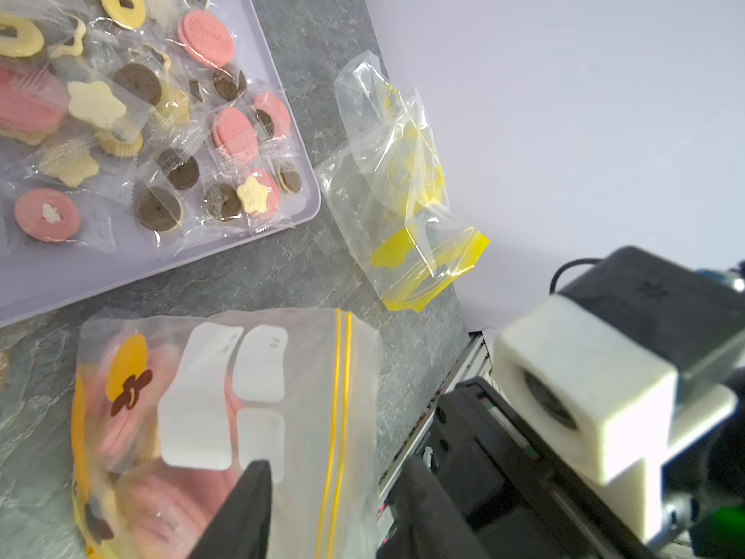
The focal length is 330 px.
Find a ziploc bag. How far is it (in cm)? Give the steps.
Position in the image: (412, 246)
Edges: (331, 211), (437, 159)
Size in pixels = √((437 - 331)² + (211 - 159)²) = 118 px
True size ≈ 13.0 cm
Distance from the camera = focal length · true size / size in pixels = 330 · 13.0 / 118 = 36.4 cm
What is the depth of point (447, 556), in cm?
6.4
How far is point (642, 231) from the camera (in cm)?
49.7
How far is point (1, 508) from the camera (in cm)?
17.4
